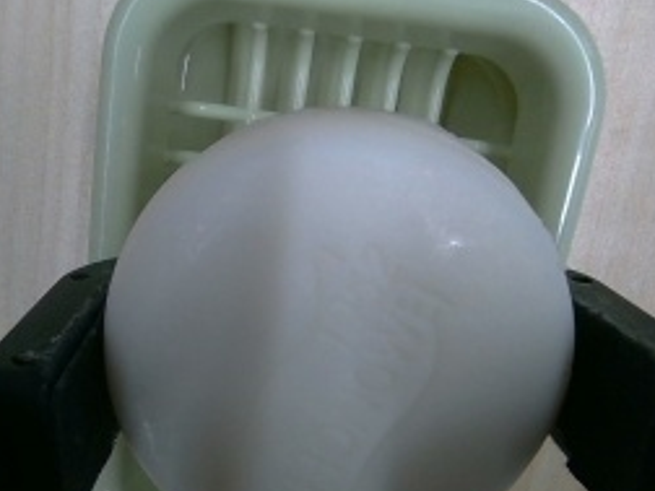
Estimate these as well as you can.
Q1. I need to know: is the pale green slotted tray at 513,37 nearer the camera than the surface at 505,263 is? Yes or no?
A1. no

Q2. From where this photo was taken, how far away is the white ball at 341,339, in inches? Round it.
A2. 3 inches

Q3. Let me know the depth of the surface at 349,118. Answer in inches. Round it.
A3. 3 inches

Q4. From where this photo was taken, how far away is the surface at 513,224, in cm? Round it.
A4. 7 centimetres

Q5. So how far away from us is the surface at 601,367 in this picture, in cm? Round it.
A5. 8 centimetres

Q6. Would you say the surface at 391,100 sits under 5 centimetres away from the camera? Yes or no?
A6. no

